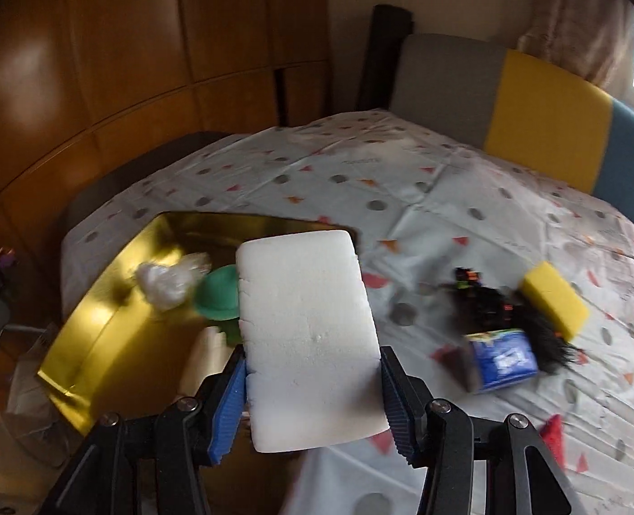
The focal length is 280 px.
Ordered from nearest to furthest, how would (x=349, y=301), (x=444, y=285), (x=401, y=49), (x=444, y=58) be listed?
(x=349, y=301) → (x=444, y=285) → (x=444, y=58) → (x=401, y=49)

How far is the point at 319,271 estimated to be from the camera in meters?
0.119

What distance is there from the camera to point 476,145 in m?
0.730

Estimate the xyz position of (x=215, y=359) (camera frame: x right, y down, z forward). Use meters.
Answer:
(-0.079, 0.079, 0.195)

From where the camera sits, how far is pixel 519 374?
7.21 inches

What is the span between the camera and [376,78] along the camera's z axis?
92.5cm

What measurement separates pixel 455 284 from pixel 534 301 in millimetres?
108

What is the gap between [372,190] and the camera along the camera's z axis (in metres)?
0.436

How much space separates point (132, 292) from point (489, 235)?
0.508m

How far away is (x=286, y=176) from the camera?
0.486 metres

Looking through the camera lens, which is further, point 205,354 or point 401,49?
point 401,49

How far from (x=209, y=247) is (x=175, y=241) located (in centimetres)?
6.3

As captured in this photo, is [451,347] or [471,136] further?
[471,136]

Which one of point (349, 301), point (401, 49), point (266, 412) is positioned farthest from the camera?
point (401, 49)

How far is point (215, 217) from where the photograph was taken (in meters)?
0.329

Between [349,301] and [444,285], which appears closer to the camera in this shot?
[349,301]

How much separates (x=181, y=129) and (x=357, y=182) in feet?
2.515

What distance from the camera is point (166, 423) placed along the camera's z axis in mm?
59

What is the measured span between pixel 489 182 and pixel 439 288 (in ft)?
1.068

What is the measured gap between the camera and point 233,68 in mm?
871

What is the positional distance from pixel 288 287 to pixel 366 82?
3.746 ft

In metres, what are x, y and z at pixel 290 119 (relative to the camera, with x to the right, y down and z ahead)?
(-0.121, -0.647, 1.181)

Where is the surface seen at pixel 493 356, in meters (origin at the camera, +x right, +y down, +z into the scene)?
(0.156, 0.083, 0.196)
